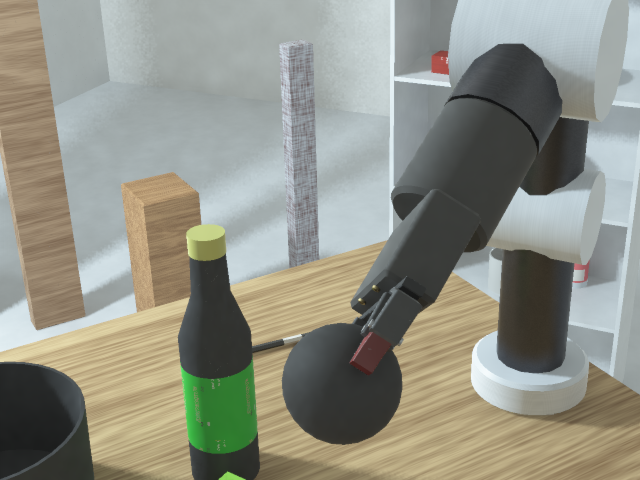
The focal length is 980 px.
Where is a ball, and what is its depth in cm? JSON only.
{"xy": [339, 386], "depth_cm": 50.9}
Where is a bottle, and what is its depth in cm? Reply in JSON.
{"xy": [217, 366], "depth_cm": 78.0}
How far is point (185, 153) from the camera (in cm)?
386.2
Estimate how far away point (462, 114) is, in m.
0.57
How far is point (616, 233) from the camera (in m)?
2.26
